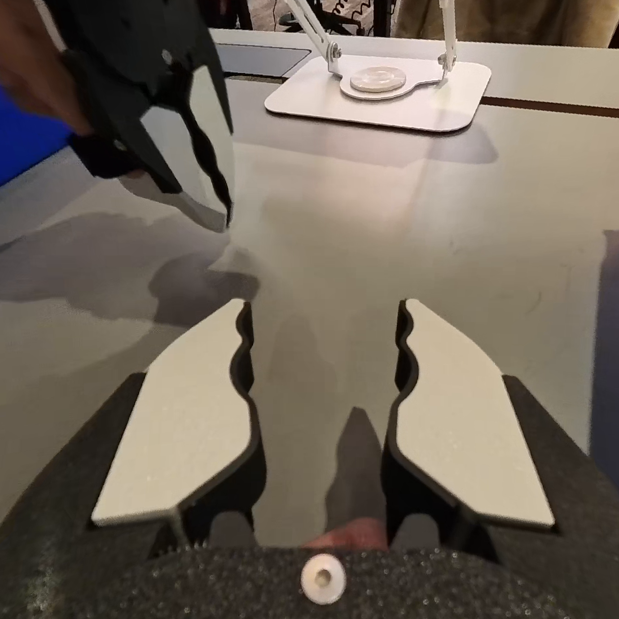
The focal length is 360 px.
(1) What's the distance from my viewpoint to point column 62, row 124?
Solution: Around 40.4 cm.
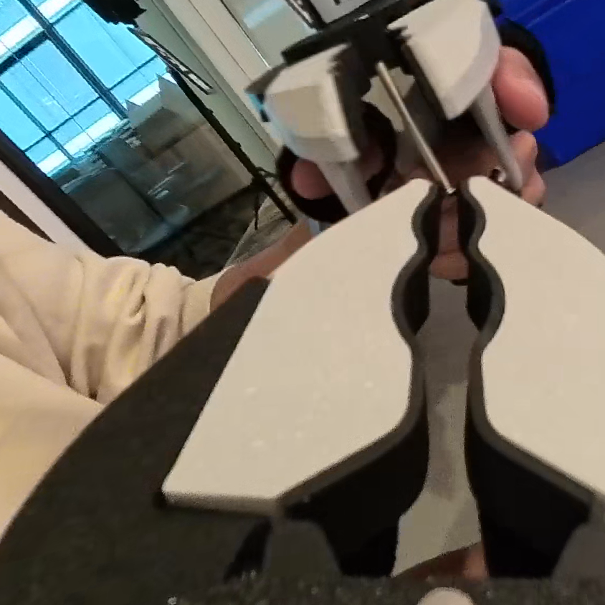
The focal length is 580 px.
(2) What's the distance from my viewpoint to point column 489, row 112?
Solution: Around 14.7 cm.
